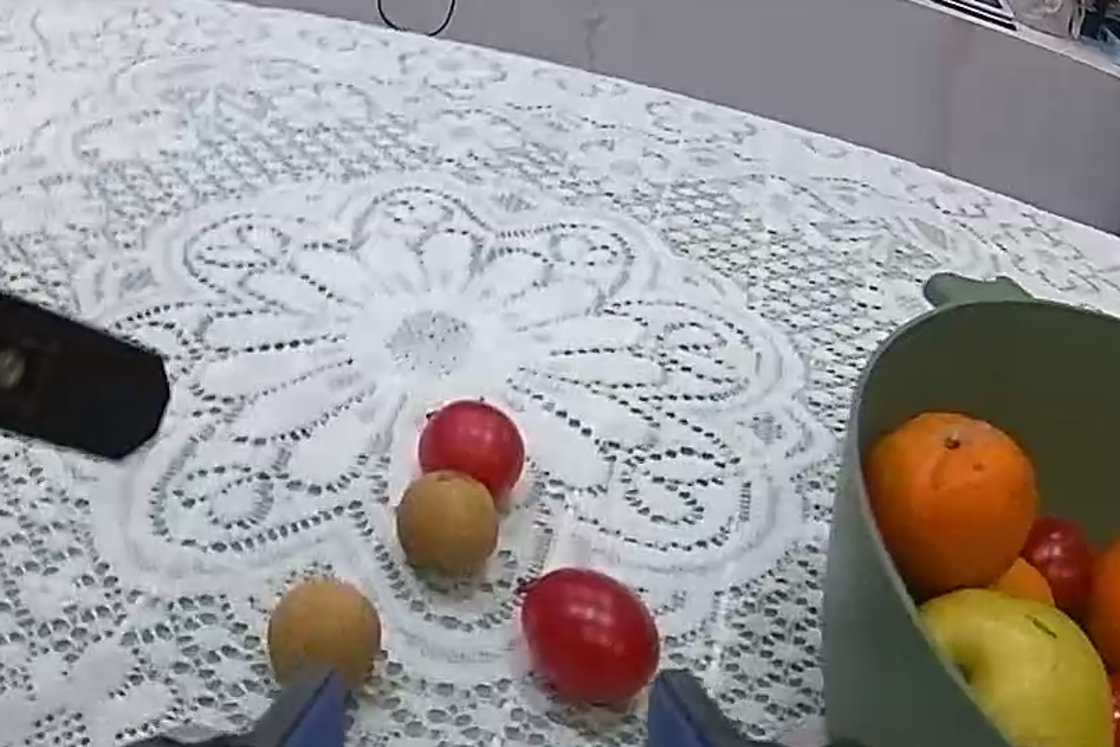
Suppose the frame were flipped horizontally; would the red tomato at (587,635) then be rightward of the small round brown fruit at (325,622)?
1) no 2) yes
1
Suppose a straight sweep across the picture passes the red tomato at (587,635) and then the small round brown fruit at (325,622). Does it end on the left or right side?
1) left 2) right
1
